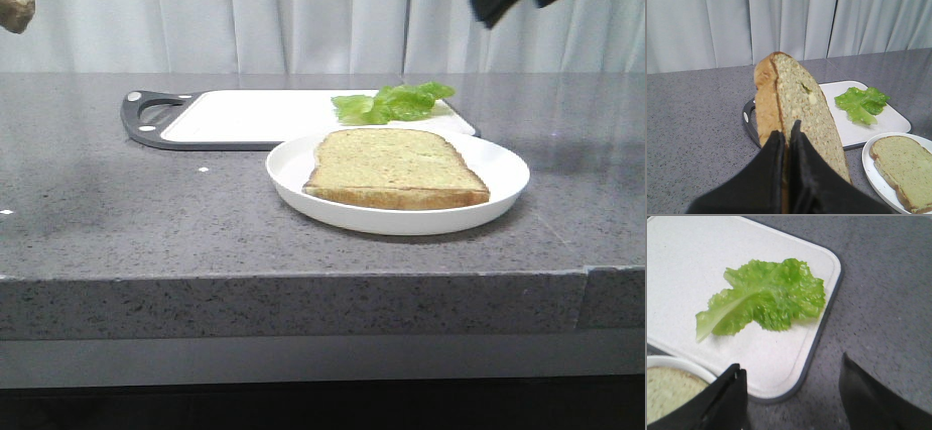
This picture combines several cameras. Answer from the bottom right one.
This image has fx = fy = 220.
how far left or right do the fingers have to go to be in line with the lettuce located at [765, 301]
(Unit: cm)
=> Something like 3.2 cm left.
how far ahead along the gripper direction is the lettuce located at [765, 301]
(Unit: cm)
=> The lettuce located at [765, 301]: 16.1 cm.
